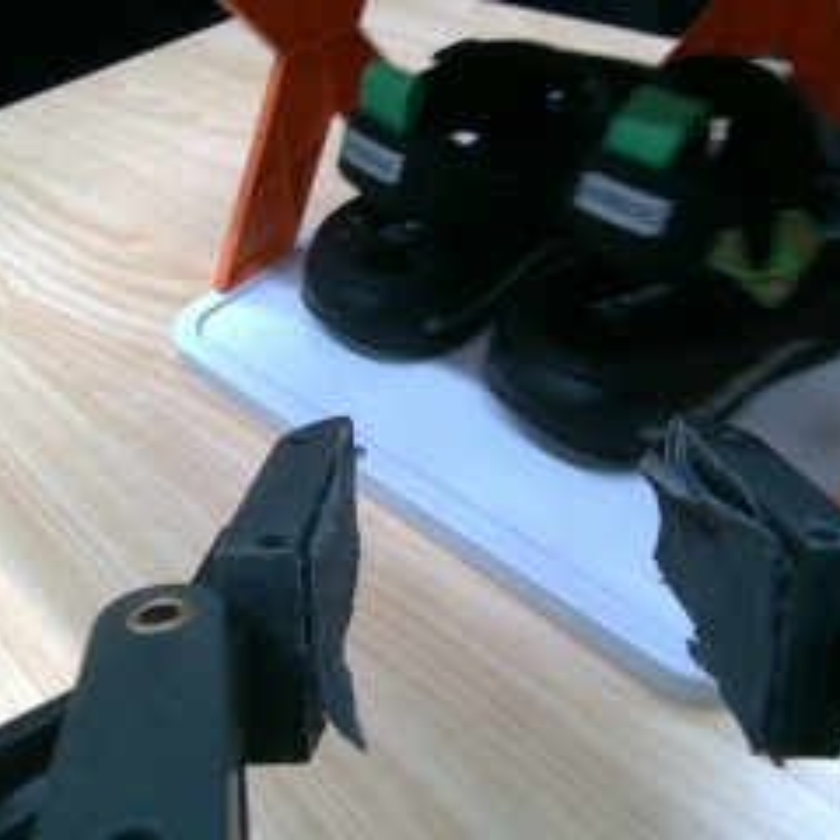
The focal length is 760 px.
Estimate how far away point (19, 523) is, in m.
0.242
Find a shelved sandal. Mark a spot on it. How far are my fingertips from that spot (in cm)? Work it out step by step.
Where the fingertips would meet: at (506, 464), depth ≈ 11.2 cm
Shelved sandal: at (722, 271), depth ≈ 21.1 cm
Forward = object depth − fingertip depth = 21.1 − 11.2 = 9.9 cm
Right of the fingertips ≈ 6.8 cm
Down from the fingertips ≈ -4.8 cm
Straight-line distance = √(forward² + right² + down²) = √(9.9² + 6.8² + (-4.8)²) = 12.9 cm
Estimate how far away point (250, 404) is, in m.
0.266
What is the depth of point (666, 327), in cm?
22.6
